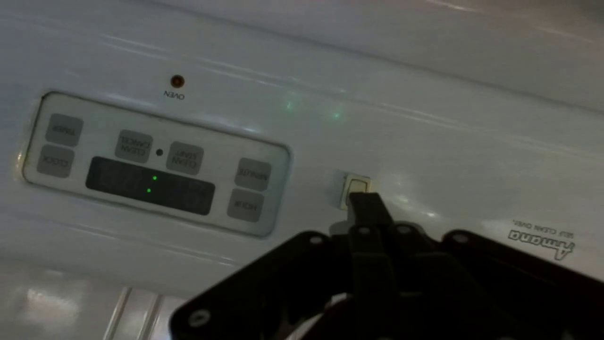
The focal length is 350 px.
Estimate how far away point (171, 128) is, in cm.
19.8
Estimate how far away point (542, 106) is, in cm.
20.8
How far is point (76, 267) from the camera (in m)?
0.193
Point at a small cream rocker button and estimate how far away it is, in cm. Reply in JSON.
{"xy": [357, 184], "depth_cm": 19.8}
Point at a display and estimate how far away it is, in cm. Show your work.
Pixel: (150, 185)
Edge pixels: (88, 171), (211, 200)
Apparent size = sqrt((211 - 88)^2 + (200 - 171)^2) = 126 px
Physical size ≈ 7.1 cm
Depth = focal length * physical size / apparent size = 350 * 7.1 / 126 = 19.7 cm
